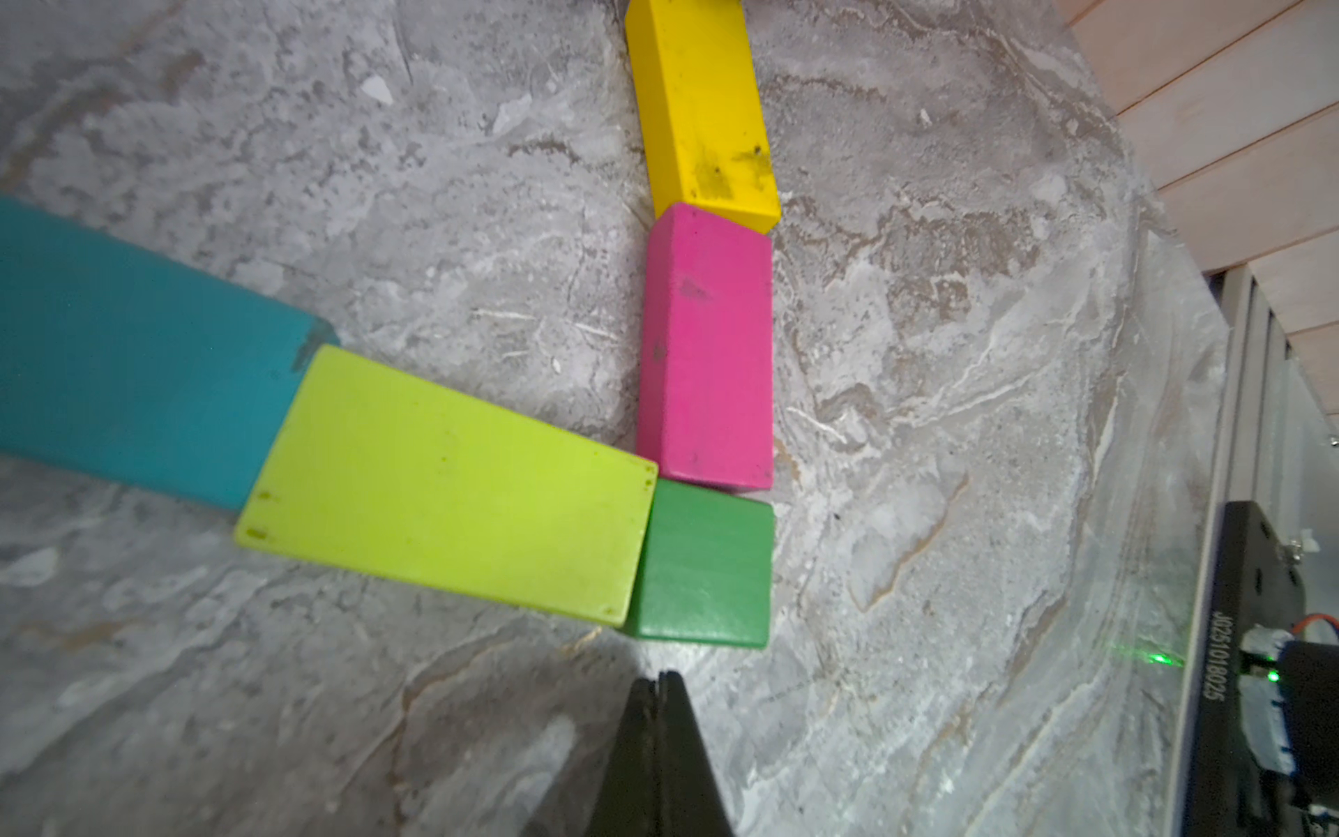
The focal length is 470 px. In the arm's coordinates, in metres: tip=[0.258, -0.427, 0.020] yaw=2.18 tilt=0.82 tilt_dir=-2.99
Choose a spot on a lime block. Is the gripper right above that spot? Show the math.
Lime block: pixel (448, 485)
Spot straight below the gripper: (648, 688)
Error right in the picture: about -0.043 m
Error up in the picture: about 0.036 m
Picture right, in the arm's axes = (cos(yaw), sin(yaw)) = (cos(2.18), sin(2.18)) = (-0.572, 0.820)
Picture up, in the arm's axes = (-sin(yaw), cos(yaw)) = (-0.820, -0.572)
Move = error right * picture right + error up * picture up = -0.043 * (-0.572, 0.820) + 0.036 * (-0.820, -0.572) = (-0.005, -0.056) m
Target = tip + move = (0.258, -0.427) + (-0.005, -0.056) = (0.253, -0.483) m
Distance to move = sqrt((-0.005)^2 + (-0.056)^2) = 0.056 m
Lined up (within 0.02 m)? 0.056 >= 0.02, so no
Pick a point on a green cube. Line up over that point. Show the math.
Green cube: pixel (703, 566)
Spot straight below the gripper: (648, 688)
Error right in the picture: about 0.004 m
Error up in the picture: about 0.024 m
Picture right, in the arm's axes = (cos(yaw), sin(yaw)) = (cos(2.18), sin(2.18)) = (-0.572, 0.820)
Picture up, in the arm's axes = (-sin(yaw), cos(yaw)) = (-0.820, -0.572)
Move = error right * picture right + error up * picture up = 0.004 * (-0.572, 0.820) + 0.024 * (-0.820, -0.572) = (-0.022, -0.010) m
Target = tip + move = (0.258, -0.427) + (-0.022, -0.010) = (0.236, -0.437) m
Distance to move = sqrt((-0.022)^2 + (-0.010)^2) = 0.024 m
Already lined up (within 0.02 m)? 0.024 >= 0.02, so no
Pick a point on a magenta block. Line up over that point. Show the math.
Magenta block: pixel (706, 347)
Spot straight below the gripper: (648, 688)
Error right in the picture: about 0.006 m
Error up in the picture: about 0.066 m
Picture right, in the arm's axes = (cos(yaw), sin(yaw)) = (cos(2.18), sin(2.18)) = (-0.572, 0.820)
Picture up, in the arm's axes = (-sin(yaw), cos(yaw)) = (-0.820, -0.572)
Move = error right * picture right + error up * picture up = 0.006 * (-0.572, 0.820) + 0.066 * (-0.820, -0.572) = (-0.058, -0.033) m
Target = tip + move = (0.258, -0.427) + (-0.058, -0.033) = (0.200, -0.460) m
Distance to move = sqrt((-0.058)^2 + (-0.033)^2) = 0.067 m
Already lined up (within 0.02 m)? 0.067 >= 0.02, so no
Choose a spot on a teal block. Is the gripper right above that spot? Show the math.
Teal block: pixel (131, 354)
Spot straight below the gripper: (648, 688)
Error right in the picture: about -0.083 m
Error up in the picture: about 0.049 m
Picture right, in the arm's axes = (cos(yaw), sin(yaw)) = (cos(2.18), sin(2.18)) = (-0.572, 0.820)
Picture up, in the arm's axes = (-sin(yaw), cos(yaw)) = (-0.820, -0.572)
Move = error right * picture right + error up * picture up = -0.083 * (-0.572, 0.820) + 0.049 * (-0.820, -0.572) = (0.007, -0.096) m
Target = tip + move = (0.258, -0.427) + (0.007, -0.096) = (0.265, -0.523) m
Distance to move = sqrt(0.007^2 + (-0.096)^2) = 0.096 m
Lined up (within 0.02 m)? 0.096 >= 0.02, so no
